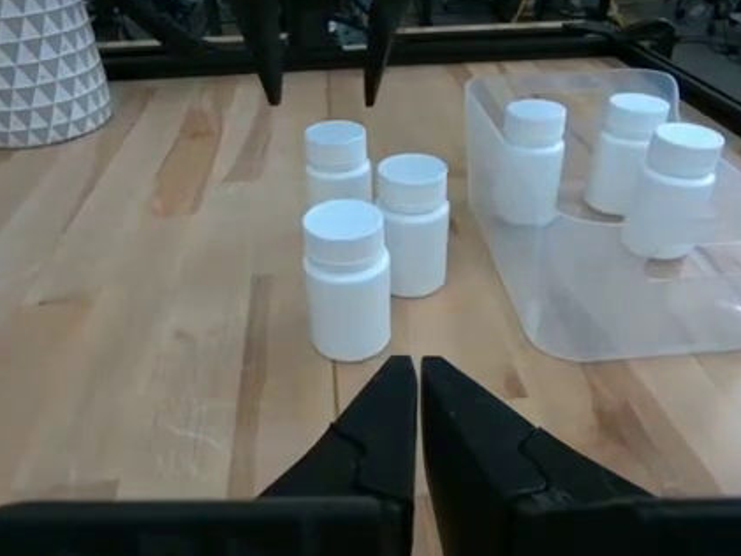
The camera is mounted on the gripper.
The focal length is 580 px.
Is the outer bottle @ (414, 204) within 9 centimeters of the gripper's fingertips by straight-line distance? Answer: No.
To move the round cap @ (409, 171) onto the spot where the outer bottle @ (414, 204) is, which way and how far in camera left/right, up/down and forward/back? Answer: 0 centimeters right; 2 centimeters down; 0 centimeters back.
